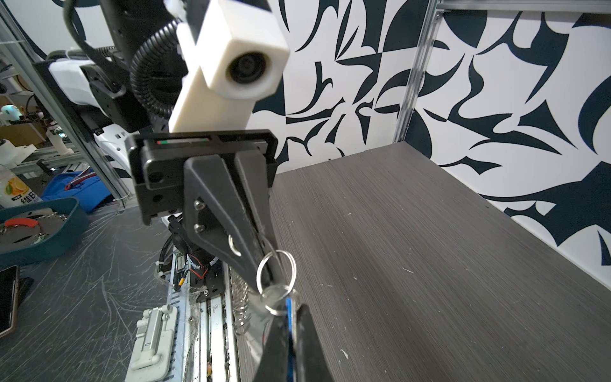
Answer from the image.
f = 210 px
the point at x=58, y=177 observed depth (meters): 0.750
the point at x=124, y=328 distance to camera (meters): 0.406
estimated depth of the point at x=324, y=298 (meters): 0.431
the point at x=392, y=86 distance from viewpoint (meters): 0.759
